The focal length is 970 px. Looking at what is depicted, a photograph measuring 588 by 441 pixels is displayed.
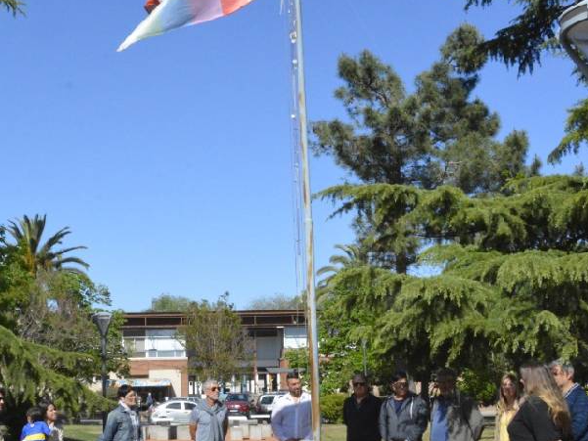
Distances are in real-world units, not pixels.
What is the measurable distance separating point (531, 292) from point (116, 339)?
4416cm

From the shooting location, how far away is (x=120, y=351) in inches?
2101

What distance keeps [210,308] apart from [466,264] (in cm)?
5189

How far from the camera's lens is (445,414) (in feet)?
33.9

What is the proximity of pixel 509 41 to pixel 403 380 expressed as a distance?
4282 millimetres

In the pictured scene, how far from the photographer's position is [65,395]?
17.1 metres

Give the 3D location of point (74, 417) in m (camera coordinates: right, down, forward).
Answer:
(-4.21, 3.79, 18.29)

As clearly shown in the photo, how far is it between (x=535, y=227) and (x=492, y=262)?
100 centimetres

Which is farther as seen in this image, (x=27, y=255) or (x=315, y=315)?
(x=27, y=255)

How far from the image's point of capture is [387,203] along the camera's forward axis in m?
10.1

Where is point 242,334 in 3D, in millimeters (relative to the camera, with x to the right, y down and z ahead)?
(-3339, 7328, 61734)

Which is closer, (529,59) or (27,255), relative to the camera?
(529,59)

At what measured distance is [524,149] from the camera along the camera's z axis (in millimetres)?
35033

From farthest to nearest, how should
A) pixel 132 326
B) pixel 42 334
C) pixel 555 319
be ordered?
pixel 132 326
pixel 42 334
pixel 555 319

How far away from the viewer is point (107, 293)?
5134 cm

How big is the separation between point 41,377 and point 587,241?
10183 mm

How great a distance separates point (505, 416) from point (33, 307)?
3642 cm

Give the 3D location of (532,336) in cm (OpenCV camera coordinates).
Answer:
(213, 104, 887)

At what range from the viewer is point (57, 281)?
155ft

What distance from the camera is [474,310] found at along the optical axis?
30.4 feet

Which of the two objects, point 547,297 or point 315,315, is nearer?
point 315,315

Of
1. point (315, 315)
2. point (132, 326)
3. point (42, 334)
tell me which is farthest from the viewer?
point (132, 326)

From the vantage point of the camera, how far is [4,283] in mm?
25034
